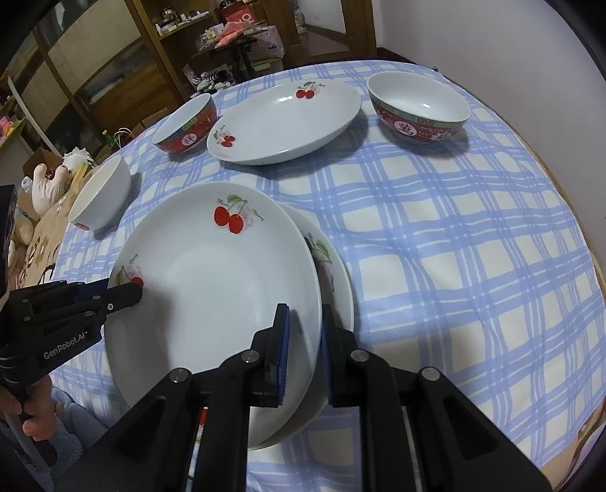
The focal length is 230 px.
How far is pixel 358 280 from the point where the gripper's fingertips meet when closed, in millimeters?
43

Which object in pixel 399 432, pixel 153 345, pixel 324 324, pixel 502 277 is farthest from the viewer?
pixel 153 345

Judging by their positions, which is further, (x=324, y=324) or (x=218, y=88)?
(x=218, y=88)

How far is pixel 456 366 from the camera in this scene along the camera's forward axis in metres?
0.107

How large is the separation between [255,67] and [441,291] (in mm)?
1614

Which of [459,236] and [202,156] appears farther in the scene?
[202,156]

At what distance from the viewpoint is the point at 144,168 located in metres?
0.308

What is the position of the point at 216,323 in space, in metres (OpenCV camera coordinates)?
(-0.060, 0.051, 0.151)

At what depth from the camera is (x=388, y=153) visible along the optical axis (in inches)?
8.12

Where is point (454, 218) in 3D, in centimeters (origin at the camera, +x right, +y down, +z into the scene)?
(12.2, -2.6, 15.8)

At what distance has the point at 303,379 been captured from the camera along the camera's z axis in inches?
3.95

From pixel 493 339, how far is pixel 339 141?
0.230m

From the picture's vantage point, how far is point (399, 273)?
0.142m

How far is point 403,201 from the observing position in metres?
0.176

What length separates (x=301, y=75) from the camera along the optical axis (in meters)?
0.345

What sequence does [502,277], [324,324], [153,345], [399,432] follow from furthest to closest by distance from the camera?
[153,345], [502,277], [324,324], [399,432]

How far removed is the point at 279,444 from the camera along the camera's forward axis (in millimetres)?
115

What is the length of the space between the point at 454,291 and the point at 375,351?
69mm

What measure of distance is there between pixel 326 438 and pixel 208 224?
0.176 meters

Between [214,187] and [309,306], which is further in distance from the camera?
[214,187]

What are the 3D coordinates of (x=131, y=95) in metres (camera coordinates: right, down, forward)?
(-1.087, -0.994, 0.931)

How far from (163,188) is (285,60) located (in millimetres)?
1889

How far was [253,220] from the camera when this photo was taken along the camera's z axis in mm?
155

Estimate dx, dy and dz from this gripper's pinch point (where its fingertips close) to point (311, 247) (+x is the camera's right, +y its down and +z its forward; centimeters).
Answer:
(0.5, -3.9, 1.9)

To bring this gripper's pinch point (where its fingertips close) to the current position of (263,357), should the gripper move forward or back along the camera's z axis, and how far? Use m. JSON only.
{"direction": "back", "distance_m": 0.050}

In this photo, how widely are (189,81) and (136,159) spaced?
3.871ft

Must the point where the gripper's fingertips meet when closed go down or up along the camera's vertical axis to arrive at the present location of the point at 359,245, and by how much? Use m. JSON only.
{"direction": "up", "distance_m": 0.041}
